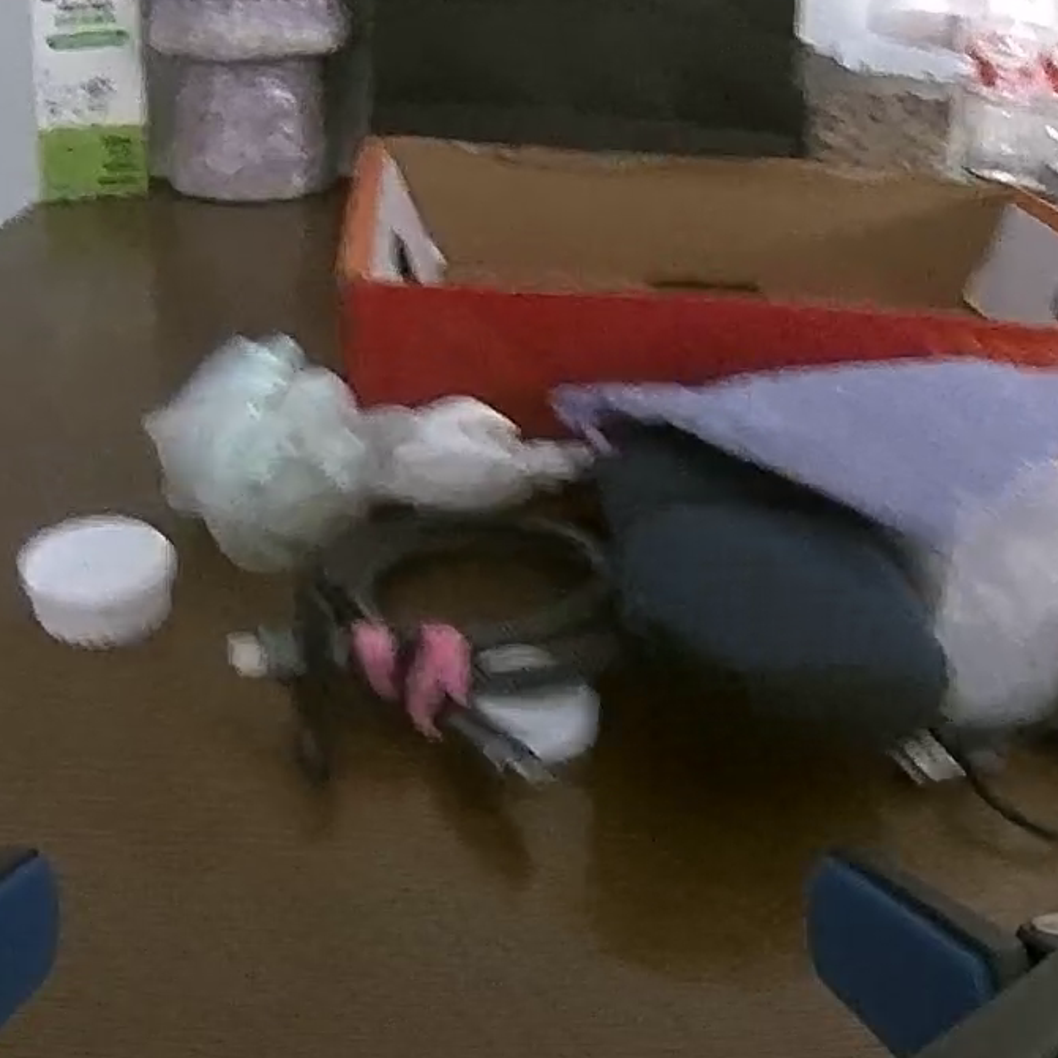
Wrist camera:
**In this wrist-camera image, is the white lid farther from the camera than the milk carton at (84, 32) or closer to it?**
closer

**With respect to the white lid, is the crumpled bag at (273, 458) on the right or the left as seen in the photo?**
right

**In this wrist-camera shot, is the dark pouch to the right or the left of the white lid?**
right

**Is the dark pouch at a smaller or larger distance from the camera than the milk carton at (84, 32)? Say closer or farther.**
closer

**Looking at this image, is the crumpled bag at (273, 458) placed to the right or the left of the purple cloth at (858, 427)?**
left

**From the milk carton at (84, 32), which vertical direction in the image leads to the purple cloth at (858, 427)? Say up or down.**
down

**The red cardboard box at (763, 340) won't move. To reach it, does the milk carton at (84, 32) go up or down in the image?**
down

**If you start at the purple cloth at (858, 427) and move toward the dark pouch in the picture, do you go down or up?**
down

